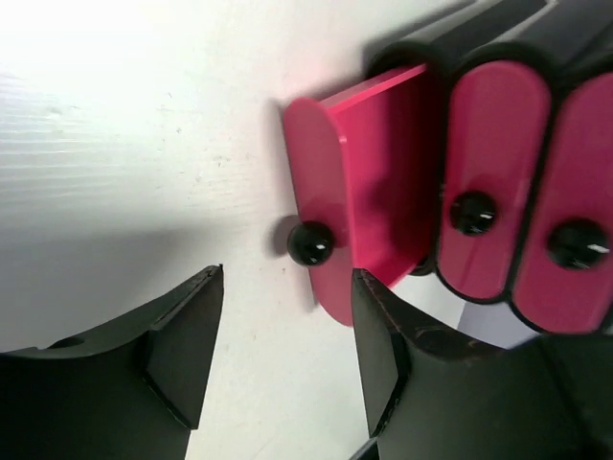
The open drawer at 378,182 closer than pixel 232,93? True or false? false
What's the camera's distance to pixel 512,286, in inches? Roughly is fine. 11 inches
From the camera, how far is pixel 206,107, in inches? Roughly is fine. 7 inches
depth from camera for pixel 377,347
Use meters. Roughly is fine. 0.10 meters
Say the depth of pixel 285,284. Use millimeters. 281 millimeters
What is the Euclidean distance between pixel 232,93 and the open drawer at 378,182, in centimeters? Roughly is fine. 15 centimeters
